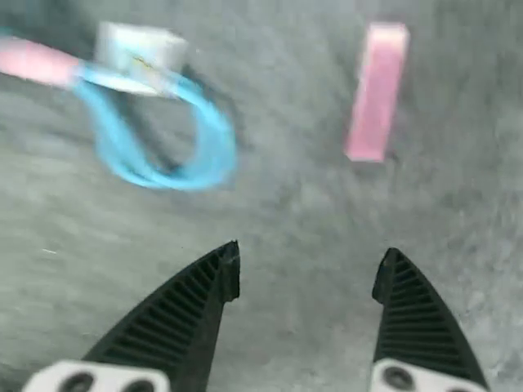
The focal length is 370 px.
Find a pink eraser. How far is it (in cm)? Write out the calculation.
Position in the image: (376, 90)
Endpoints: (365, 160), (390, 22)
Apparent size = sqrt((390 - 365)^2 + (160 - 22)^2) = 140 px
Real size: about 6.5 cm
Depth = focal length * real size / apparent size = 370 * 6.5 / 140 = 17.2 cm
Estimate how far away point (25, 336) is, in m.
0.23
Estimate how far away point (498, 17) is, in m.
0.17
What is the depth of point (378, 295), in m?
0.11
